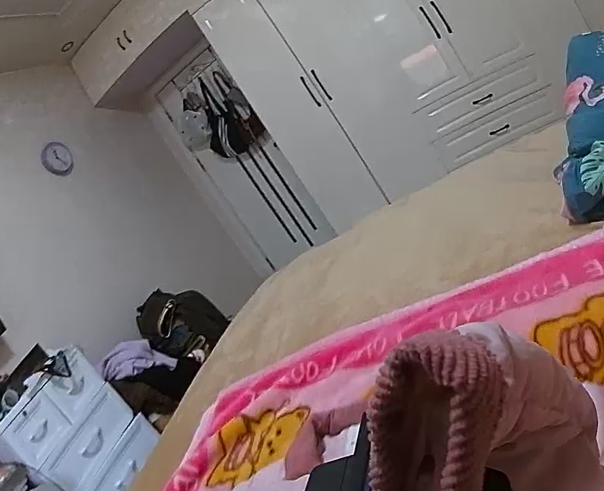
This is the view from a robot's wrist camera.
Operator: Measure the spot at pixel (537, 22) to the spot at pixel (109, 281), straight line. I need it in meters.
Robot: 2.90
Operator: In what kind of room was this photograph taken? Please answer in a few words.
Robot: A bedroom
Operator: The spot at pixel (413, 253): more than 2 m from the lens or not?
Robot: No
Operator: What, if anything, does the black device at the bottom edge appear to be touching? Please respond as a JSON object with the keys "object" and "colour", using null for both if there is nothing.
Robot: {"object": "fabric item with a ribbed edge", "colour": "pink"}
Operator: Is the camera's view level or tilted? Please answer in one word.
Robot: Tilted
Operator: Say the depth of the rose ribbed hem at (434, 424). I need it in meters.
Robot: 0.07
